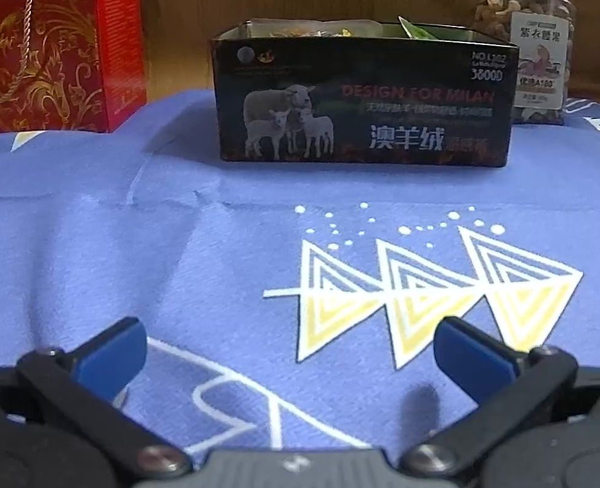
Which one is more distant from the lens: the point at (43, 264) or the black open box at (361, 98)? The black open box at (361, 98)
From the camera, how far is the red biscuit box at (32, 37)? 31.9cm
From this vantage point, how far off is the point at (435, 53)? 24.8cm
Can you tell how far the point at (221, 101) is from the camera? 27.4cm
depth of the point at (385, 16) 41.9cm
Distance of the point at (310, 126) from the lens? 27.8cm
